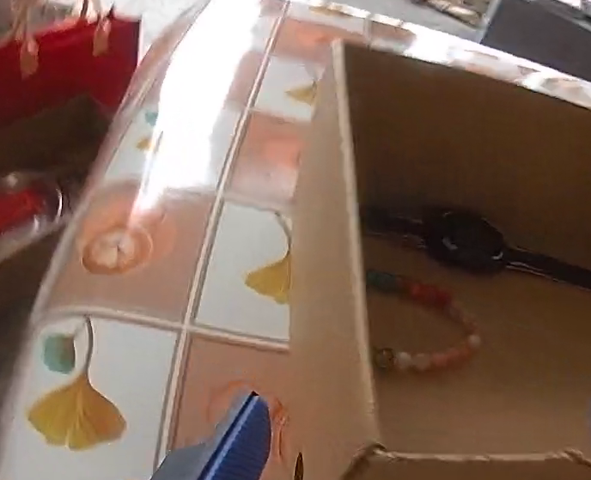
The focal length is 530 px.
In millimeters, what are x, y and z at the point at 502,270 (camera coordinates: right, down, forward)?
(137, 20, 331)

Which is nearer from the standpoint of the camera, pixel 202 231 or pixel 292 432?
pixel 292 432

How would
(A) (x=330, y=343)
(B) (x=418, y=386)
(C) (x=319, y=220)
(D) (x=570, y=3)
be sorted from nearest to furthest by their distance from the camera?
(A) (x=330, y=343)
(C) (x=319, y=220)
(B) (x=418, y=386)
(D) (x=570, y=3)

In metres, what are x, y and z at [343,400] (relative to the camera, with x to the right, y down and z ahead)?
(0.012, 0.045, 0.145)

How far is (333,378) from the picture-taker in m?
0.16

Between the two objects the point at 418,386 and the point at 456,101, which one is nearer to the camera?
the point at 418,386

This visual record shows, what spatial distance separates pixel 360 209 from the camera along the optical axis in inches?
13.36

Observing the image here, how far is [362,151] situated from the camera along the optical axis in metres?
0.31

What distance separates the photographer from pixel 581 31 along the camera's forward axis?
106.8 centimetres

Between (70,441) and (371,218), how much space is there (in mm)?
221

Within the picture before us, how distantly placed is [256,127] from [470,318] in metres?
0.21

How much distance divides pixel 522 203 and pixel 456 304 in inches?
3.83

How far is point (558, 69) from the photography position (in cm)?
115.3

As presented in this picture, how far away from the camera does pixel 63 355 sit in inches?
9.52

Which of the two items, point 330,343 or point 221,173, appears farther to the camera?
point 221,173

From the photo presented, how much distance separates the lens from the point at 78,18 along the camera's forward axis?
0.93 m

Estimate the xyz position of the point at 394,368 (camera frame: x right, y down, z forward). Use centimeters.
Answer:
(5.0, 6.7, 26.7)

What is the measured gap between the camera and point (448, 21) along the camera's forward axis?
188.4cm

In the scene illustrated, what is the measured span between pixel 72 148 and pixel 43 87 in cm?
14.0

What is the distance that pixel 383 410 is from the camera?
248 mm

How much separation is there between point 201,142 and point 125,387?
0.618 ft

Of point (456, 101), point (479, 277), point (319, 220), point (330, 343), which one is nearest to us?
point (330, 343)

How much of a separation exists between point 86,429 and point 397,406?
15.2 centimetres
